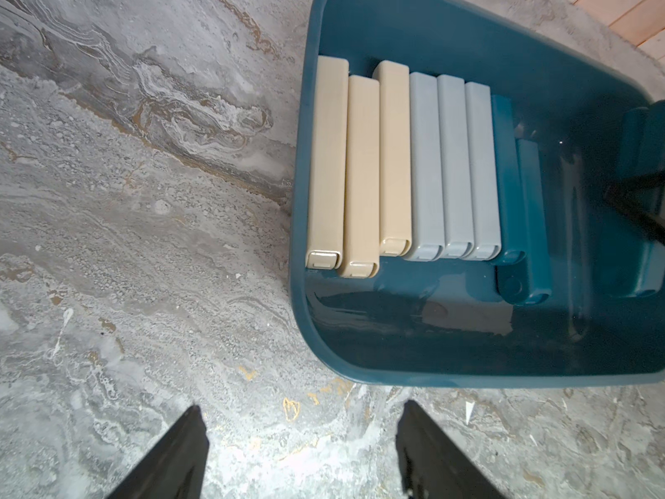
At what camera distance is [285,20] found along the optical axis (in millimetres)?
241

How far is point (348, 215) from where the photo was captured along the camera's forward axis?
0.655ft

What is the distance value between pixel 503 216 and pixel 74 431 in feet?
1.108

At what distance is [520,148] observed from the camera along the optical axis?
0.264 m

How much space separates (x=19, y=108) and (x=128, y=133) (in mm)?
63

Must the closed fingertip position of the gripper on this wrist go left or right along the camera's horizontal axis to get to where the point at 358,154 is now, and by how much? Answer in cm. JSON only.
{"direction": "right", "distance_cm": 2.8}

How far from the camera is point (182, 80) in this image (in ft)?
0.665

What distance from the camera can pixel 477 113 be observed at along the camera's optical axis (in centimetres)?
24.6

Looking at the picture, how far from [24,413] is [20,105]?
18.1 cm

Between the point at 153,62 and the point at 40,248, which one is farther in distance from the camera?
the point at 153,62

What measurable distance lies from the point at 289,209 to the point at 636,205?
265mm

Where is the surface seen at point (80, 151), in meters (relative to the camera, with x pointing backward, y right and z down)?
(-0.172, -0.170, -0.062)

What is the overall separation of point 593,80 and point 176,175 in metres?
0.343

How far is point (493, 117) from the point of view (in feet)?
0.844

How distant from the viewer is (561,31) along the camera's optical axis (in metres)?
0.371

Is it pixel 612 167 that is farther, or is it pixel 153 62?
pixel 612 167

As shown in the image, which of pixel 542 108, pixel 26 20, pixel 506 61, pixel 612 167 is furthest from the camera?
pixel 612 167

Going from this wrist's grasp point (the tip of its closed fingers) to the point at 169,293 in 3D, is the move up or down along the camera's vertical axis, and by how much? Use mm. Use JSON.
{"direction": "up", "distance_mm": 23}

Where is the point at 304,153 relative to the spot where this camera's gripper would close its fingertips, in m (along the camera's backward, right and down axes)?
(-0.057, -0.006, -0.100)

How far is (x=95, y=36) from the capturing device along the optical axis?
184 mm

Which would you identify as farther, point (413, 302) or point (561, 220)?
point (561, 220)

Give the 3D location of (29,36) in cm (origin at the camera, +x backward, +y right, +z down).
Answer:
(-16.9, -20.3, -13.4)

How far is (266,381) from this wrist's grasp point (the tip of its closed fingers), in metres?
0.121

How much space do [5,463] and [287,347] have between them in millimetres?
176

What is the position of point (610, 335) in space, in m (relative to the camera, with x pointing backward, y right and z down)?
(-0.291, 0.259, 0.076)

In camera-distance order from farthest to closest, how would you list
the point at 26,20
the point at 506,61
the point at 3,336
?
the point at 506,61
the point at 26,20
the point at 3,336

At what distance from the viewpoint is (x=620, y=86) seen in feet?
0.861
